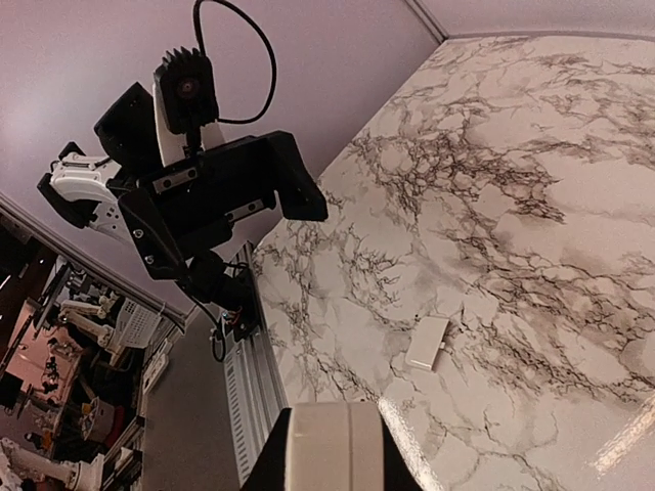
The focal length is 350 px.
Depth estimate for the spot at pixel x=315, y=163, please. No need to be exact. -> 83 centimeters
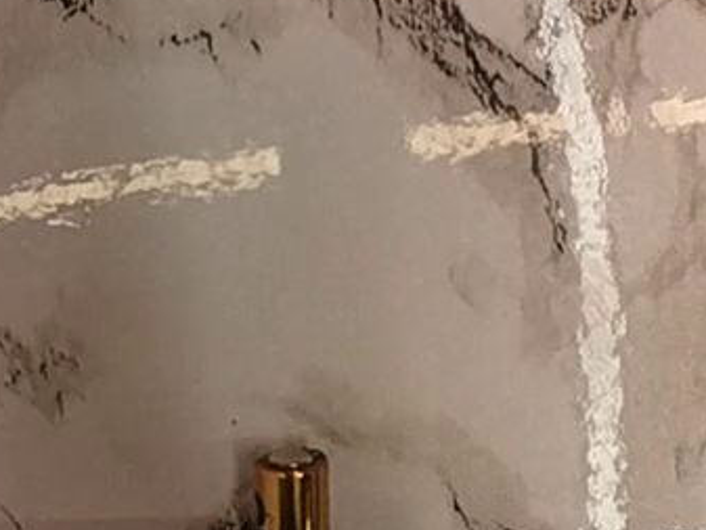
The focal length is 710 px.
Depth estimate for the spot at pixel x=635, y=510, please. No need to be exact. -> 11 centimeters
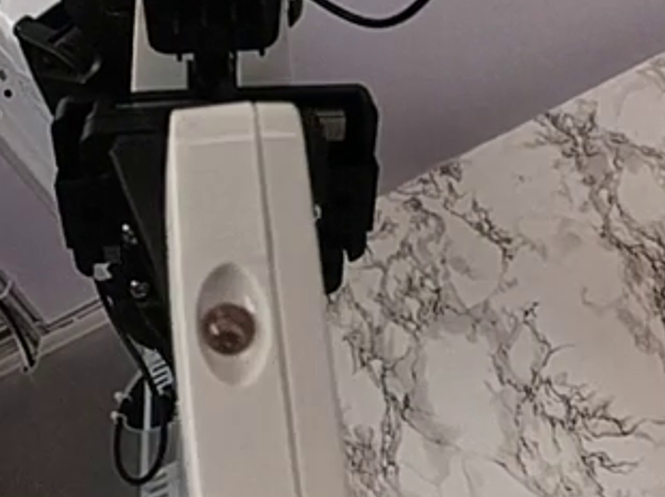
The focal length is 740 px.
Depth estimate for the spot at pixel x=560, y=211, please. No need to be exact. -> 61 centimeters
